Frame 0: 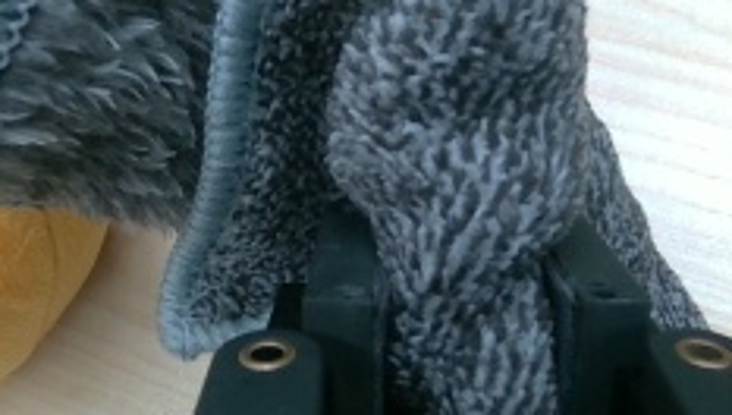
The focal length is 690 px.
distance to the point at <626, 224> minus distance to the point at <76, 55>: 24 millimeters
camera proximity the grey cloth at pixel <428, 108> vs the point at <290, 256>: the grey cloth at pixel <428, 108>
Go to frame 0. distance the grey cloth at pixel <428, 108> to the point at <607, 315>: 29 millimeters
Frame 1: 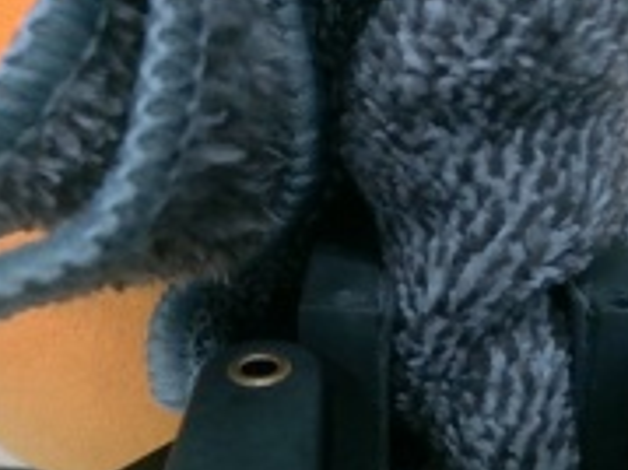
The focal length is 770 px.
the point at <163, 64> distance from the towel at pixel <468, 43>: 30 millimeters
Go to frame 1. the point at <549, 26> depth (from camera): 69 millimeters
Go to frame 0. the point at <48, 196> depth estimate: 93 millimeters
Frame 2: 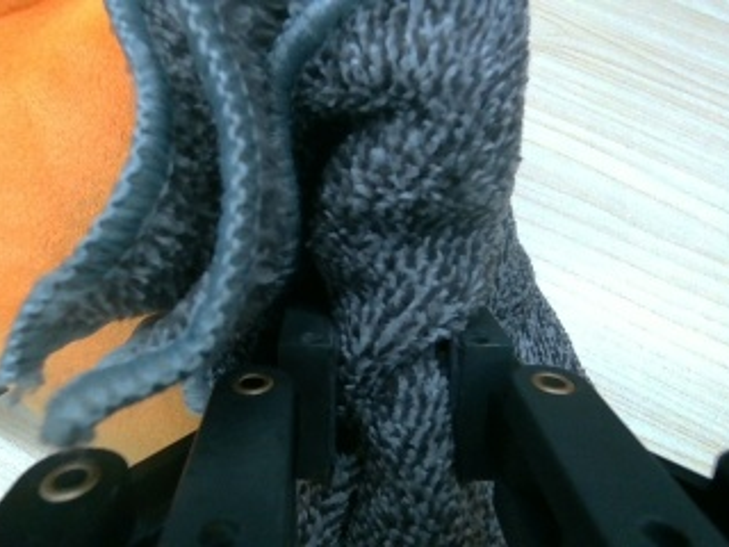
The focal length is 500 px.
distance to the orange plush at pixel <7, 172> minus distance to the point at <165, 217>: 20 millimeters
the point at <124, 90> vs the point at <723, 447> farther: the point at <723, 447>
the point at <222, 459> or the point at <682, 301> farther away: the point at <682, 301>
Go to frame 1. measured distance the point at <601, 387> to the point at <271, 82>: 46 millimeters
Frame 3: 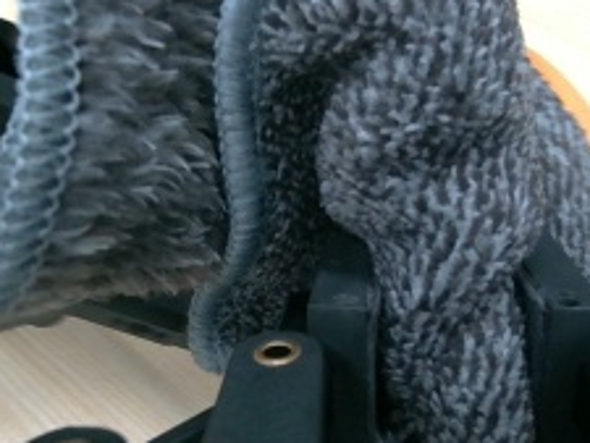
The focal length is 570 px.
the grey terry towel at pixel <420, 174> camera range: 75 millimeters
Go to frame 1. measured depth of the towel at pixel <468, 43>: 70 millimeters
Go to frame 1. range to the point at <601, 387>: 73 millimeters
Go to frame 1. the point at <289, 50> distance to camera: 80 millimeters
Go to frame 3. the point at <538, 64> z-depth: 267 millimeters
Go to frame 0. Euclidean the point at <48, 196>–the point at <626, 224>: 86 millimeters
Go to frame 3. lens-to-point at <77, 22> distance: 81 millimeters
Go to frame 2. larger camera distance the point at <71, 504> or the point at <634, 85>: the point at <634, 85>
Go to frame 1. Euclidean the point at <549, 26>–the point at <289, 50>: 27 millimeters
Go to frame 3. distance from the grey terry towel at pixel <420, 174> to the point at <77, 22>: 50 millimeters
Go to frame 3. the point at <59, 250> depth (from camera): 89 millimeters
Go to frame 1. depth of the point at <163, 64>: 76 millimeters
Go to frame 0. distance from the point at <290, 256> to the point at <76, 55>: 38 millimeters
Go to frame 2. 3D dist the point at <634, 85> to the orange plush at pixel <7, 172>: 258 millimeters
